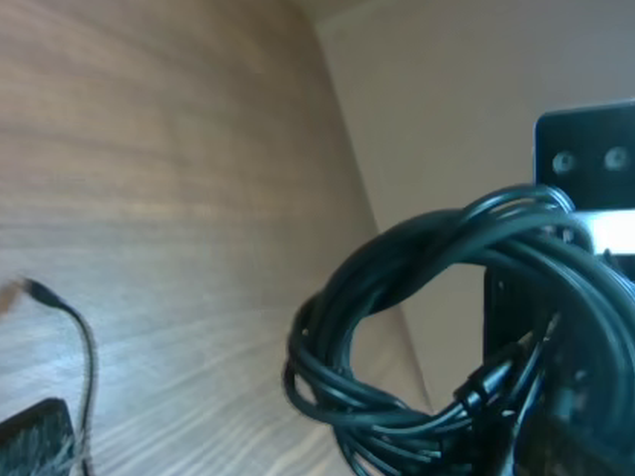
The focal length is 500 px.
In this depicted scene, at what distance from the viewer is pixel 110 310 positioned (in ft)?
1.01

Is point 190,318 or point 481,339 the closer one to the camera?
point 190,318

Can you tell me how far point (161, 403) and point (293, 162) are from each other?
40.0cm

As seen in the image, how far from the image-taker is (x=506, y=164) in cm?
86.3

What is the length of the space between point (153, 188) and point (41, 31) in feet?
0.41

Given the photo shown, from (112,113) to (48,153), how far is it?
0.251ft

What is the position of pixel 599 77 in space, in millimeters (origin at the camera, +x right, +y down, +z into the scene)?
(450, -257, 807)

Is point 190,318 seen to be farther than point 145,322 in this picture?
Yes

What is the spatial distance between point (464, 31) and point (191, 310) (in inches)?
28.84

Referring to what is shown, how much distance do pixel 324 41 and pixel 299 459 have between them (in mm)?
770

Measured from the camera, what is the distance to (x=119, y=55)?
39.0 cm

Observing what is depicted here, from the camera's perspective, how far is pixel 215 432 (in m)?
0.36

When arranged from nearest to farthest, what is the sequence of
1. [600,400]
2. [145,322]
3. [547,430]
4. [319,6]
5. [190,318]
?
[547,430] → [600,400] → [145,322] → [190,318] → [319,6]

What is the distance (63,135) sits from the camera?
0.31 m

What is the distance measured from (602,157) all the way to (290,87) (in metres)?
0.58

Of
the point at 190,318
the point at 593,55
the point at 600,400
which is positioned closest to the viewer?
the point at 600,400

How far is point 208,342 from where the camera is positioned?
0.39m

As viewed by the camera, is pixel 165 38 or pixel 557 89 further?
pixel 557 89

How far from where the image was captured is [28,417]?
0.257ft

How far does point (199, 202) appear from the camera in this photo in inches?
16.90

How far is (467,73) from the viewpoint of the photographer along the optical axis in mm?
873

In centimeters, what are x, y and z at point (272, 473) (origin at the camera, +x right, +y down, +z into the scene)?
(-3.8, 20.0, 41.1)

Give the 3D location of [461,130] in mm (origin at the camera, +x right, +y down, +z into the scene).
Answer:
(253, -189, 884)
